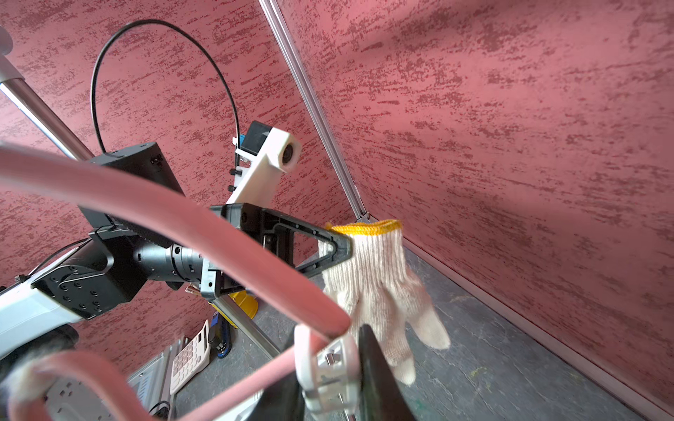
**Question:** Relative to my fingertips, how far to the side is the white clip at (328, 372)?
**Answer:** Left: 2 mm

**Question:** how far away is the glove at (373, 285) from the camera in this shot
**Answer:** 190 mm

**Question:** Is the glove at (373, 285) sitting left or right of the fingertips?
**Answer:** Right

